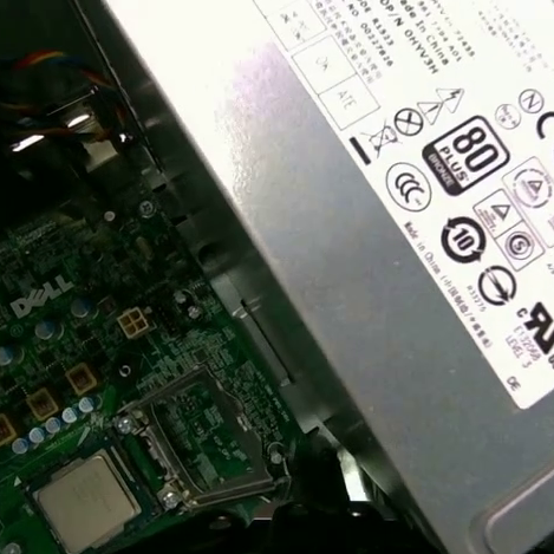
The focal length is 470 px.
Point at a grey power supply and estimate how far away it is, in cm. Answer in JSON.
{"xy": [443, 236], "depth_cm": 6.8}
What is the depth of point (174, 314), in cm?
20.2
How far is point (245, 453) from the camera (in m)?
0.199
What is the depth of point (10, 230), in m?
0.201
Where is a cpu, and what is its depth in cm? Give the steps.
Pixel: (90, 502)
Edge pixels: (51, 526), (123, 481)
Apparent size = √((123 − 51)² + (526 − 481)²) = 85 px
Actual size ≈ 3.3 cm
Depth = focal length × actual size / apparent size = 470 × 3.3 / 85 = 18.2 cm
